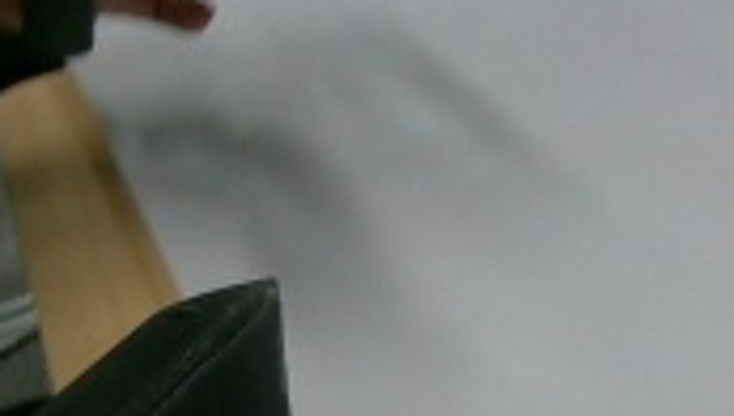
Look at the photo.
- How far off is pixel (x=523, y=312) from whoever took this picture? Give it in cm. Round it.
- 32 centimetres
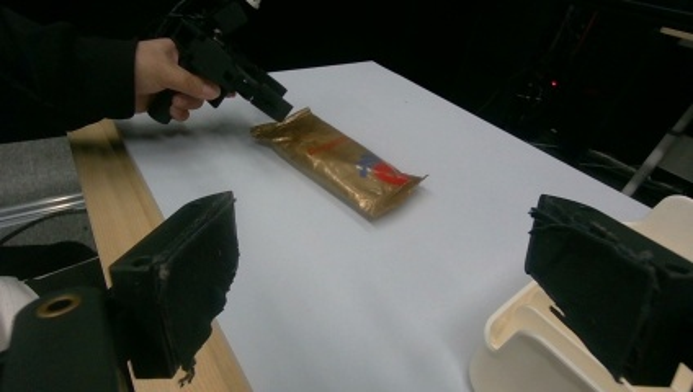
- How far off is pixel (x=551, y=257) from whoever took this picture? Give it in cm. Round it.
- 8 centimetres
